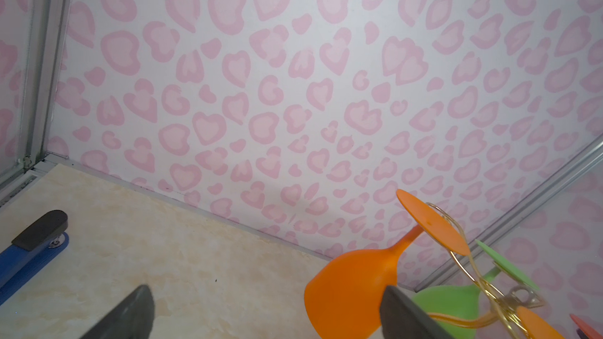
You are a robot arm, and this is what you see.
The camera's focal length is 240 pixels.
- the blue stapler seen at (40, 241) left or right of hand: left
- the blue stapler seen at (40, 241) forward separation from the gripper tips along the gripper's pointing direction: 17.7 centimeters
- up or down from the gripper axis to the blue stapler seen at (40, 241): down
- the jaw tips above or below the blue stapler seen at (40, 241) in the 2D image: below
